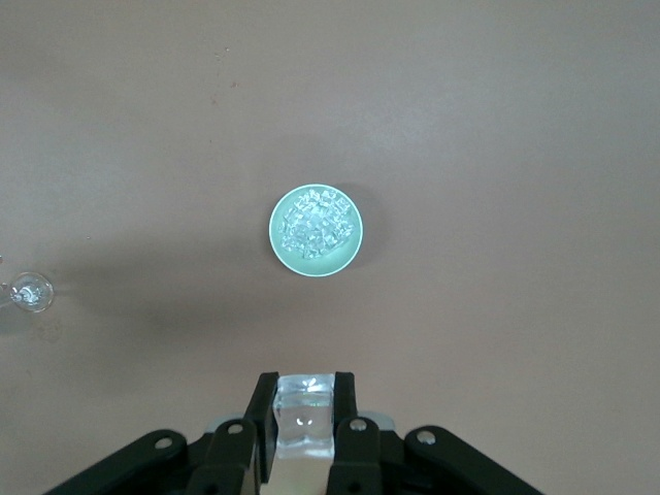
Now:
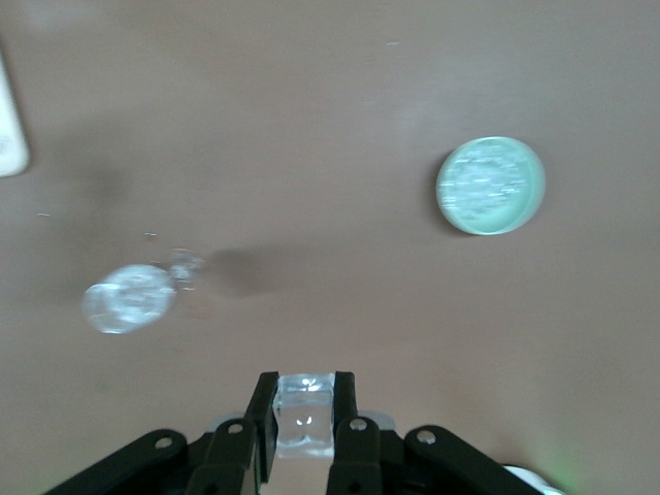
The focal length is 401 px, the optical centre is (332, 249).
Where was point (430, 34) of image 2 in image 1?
[269, 80]
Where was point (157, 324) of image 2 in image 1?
[6, 345]
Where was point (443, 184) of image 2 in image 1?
[278, 226]
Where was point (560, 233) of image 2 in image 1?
[394, 275]
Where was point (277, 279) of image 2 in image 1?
[126, 306]
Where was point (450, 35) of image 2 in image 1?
[287, 83]
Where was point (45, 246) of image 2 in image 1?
out of view
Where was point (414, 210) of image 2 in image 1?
[255, 247]
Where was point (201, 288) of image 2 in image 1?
[51, 311]
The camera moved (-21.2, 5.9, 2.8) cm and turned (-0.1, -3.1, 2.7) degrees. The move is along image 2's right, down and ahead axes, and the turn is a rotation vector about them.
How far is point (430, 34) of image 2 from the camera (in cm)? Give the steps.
Same point in image 1: (269, 80)
Lens distortion: small
Corrected for the turn = (269, 80) rotated by (0.1, 3.1, -2.7) degrees = (283, 83)
Shift in x = 283 - 430 = -147 px
Pixels from centre = 283 - 332 = -49 px
Depth = (focal length · move right - pixels from centre · move ahead) / shift = (401 · (-21.2) - (-49) · 2.8) / (-147) = (-8501.2 - (-137.2)) / (-147) = -8364 / (-147) = 56.9 cm
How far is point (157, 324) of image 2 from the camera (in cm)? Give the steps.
Same point in image 1: (6, 345)
Lens distortion: small
Corrected for the turn = (6, 345) rotated by (0.1, 3.1, -2.7) degrees = (45, 355)
Shift in x = 45 - 157 = -112 px
Pixels from centre = 45 - 332 = -287 px
Depth = (focal length · move right - pixels from centre · move ahead) / shift = (401 · (-21.2) - (-287) · 2.8) / (-112) = (-8501.2 - (-803.6)) / (-112) = -7697.6 / (-112) = 68.7 cm
